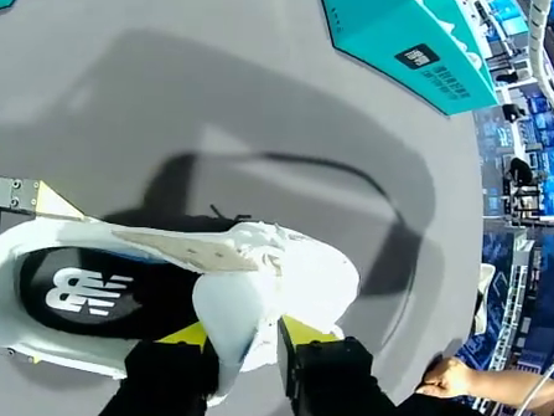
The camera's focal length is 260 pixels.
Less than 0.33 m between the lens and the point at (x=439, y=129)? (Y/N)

N

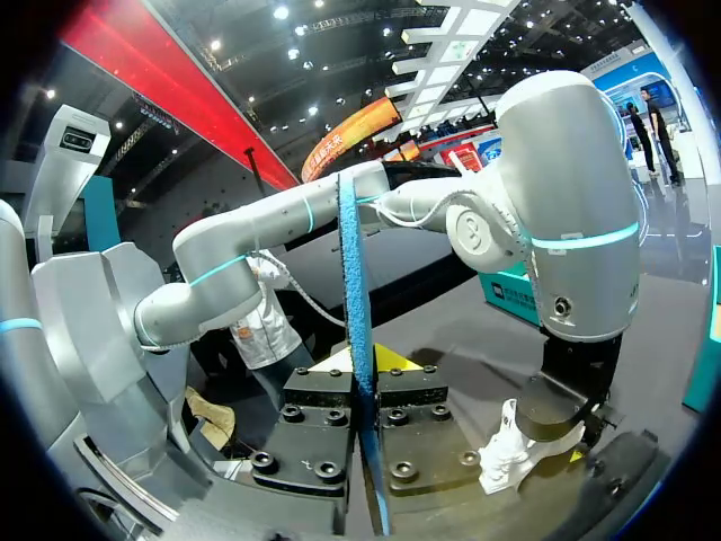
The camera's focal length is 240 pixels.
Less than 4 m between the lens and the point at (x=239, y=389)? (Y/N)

Y

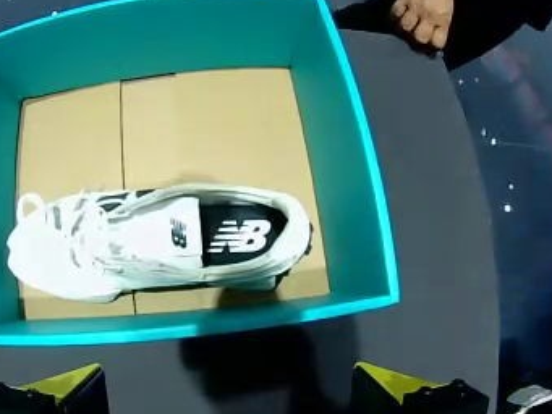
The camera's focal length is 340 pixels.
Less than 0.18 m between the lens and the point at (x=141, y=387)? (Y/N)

N

